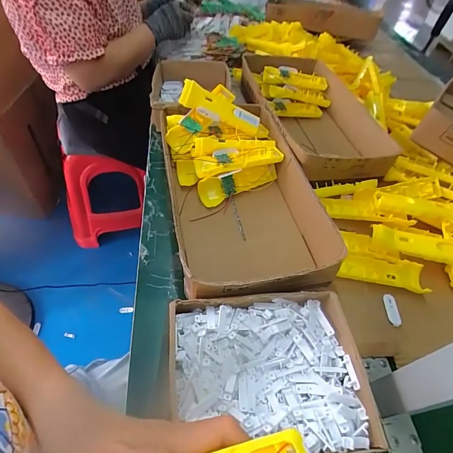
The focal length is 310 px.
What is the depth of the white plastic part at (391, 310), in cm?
46.3
